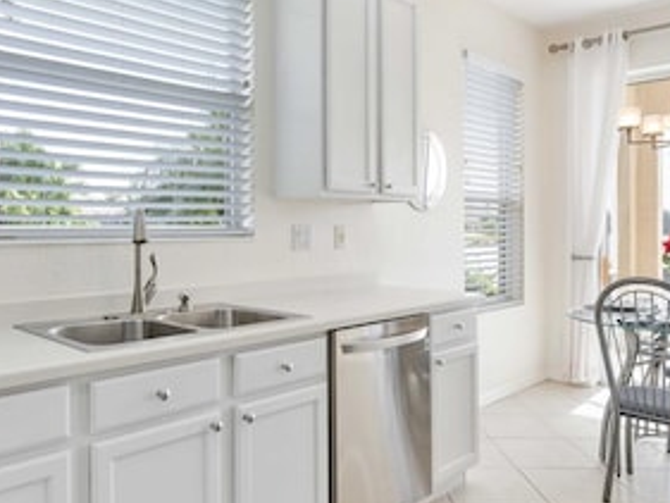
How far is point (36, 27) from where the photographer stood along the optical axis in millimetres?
2054

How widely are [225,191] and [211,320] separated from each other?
593 mm

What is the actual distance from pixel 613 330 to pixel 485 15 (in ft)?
7.83

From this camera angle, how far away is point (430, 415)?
8.99ft

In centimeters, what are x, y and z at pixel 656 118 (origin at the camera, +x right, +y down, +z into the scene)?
(175, -75, 362)

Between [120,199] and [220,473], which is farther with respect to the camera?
[120,199]

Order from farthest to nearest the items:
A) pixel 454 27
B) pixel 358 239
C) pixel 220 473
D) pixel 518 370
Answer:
pixel 518 370
pixel 454 27
pixel 358 239
pixel 220 473

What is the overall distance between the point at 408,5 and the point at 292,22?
2.46 feet

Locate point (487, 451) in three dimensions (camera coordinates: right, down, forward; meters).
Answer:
(0.83, 1.11, 3.70)

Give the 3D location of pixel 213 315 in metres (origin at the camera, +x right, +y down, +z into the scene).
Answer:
(-0.48, 0.24, 2.42)

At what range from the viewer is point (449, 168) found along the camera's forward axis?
4.13 m

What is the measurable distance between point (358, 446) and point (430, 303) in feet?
2.23

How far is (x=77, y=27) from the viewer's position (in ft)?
7.09

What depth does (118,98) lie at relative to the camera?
2.30 metres

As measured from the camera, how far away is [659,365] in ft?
10.3

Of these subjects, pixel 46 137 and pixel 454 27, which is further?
pixel 454 27

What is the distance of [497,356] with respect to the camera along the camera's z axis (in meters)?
4.74

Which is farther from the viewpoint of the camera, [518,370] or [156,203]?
[518,370]

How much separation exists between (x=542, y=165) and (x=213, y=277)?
3443mm

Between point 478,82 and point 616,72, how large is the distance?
1.08 m

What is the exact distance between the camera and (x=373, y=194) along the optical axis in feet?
9.94

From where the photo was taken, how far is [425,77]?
3884 mm

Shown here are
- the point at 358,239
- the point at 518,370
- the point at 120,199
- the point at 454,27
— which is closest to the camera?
the point at 120,199
